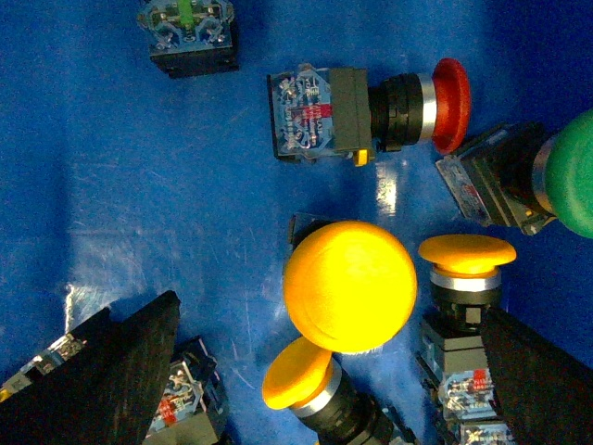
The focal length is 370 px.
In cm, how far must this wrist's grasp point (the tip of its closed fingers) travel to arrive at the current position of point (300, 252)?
1.6

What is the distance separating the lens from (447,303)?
15.3cm

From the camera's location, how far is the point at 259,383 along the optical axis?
180 mm

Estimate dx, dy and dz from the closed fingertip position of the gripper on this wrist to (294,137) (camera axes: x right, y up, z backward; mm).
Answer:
(-10, 56, -43)

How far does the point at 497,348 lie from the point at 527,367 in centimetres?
1.1

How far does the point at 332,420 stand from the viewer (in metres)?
0.15

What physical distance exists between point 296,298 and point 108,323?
111mm

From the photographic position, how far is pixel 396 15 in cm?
16.9

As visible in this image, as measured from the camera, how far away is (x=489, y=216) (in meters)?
0.15

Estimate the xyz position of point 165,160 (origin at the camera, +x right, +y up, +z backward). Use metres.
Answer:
(-0.061, 0.031, -0.171)

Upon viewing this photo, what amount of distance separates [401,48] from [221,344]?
16.3 cm

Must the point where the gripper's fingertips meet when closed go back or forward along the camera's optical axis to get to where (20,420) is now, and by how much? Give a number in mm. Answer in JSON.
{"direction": "back", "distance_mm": 45}

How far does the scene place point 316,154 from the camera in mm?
145

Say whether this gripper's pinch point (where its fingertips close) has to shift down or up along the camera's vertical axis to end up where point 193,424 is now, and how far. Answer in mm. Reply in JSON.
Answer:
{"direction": "down", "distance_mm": 59}

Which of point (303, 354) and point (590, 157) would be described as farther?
point (303, 354)

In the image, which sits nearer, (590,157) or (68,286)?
(590,157)

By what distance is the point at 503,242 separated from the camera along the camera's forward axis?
5.92 inches

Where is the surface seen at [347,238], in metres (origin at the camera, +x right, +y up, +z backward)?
(0.014, -0.003, -0.100)

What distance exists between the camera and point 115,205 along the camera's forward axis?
0.564 feet

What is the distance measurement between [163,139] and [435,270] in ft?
0.44

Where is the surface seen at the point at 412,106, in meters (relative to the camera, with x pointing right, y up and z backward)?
(0.045, 0.046, -0.141)

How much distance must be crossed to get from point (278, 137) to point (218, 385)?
11.6cm

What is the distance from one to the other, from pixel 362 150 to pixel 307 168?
0.116ft

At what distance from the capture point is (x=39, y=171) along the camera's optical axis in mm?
171
